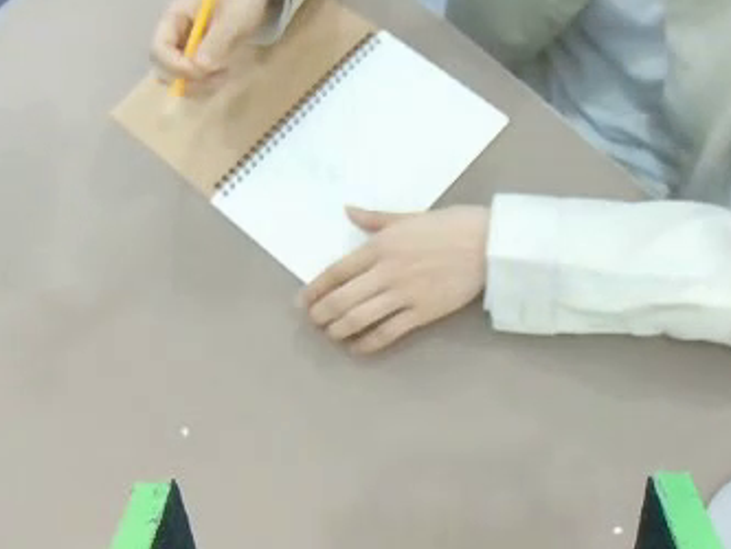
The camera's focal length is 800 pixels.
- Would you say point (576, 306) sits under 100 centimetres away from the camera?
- yes
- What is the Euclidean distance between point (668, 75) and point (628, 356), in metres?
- 0.251 metres
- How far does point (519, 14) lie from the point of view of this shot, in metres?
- 0.741 metres
